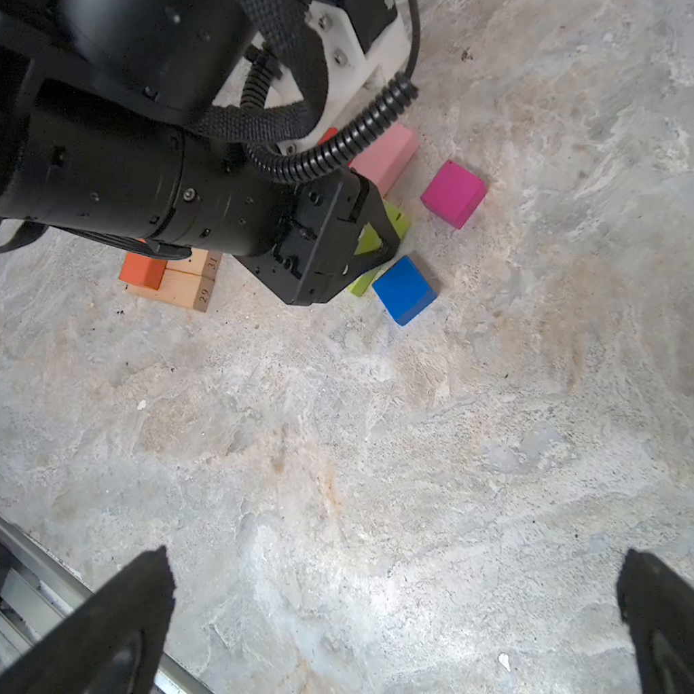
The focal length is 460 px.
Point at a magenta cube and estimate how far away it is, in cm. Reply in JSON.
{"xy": [453, 194], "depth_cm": 29.2}
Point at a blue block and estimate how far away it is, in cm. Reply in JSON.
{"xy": [404, 290], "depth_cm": 28.9}
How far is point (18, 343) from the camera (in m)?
0.444
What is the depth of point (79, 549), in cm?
35.9
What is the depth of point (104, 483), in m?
0.365
